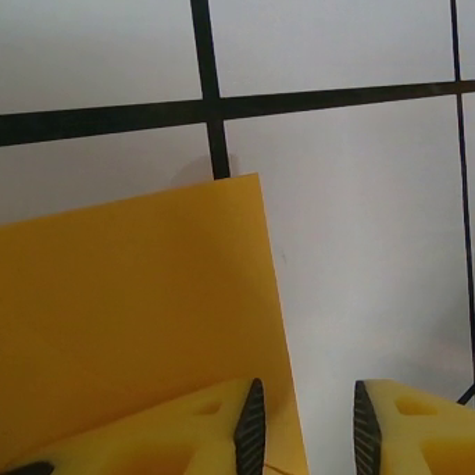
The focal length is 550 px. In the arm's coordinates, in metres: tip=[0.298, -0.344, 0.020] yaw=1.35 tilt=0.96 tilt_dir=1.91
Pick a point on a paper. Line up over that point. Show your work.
Paper: at (68, 327)
Where the gripper would land: (259, 388)
Gap right in the picture ≈ -0.037 m
Gap up in the picture ≈ 0.017 m
Picture right, in the arm's axes = (cos(yaw), sin(yaw)) = (cos(1.35), sin(1.35)) = (0.219, 0.976)
Picture up, in the arm's axes = (-sin(yaw), cos(yaw)) = (-0.976, 0.219)
Move = gap right × picture right + gap up × picture up = -0.037 × (0.219, 0.976) + 0.017 × (-0.976, 0.219) = (-0.025, -0.032) m
Target = tip + move = (0.298, -0.344) + (-0.025, -0.032) = (0.273, -0.376) m
Length of the move = √((-0.025)² + (-0.032)²) = 0.041 m
Lined up to begin with (within 0.02 m)? 0.041 ≥ 0.02, so no
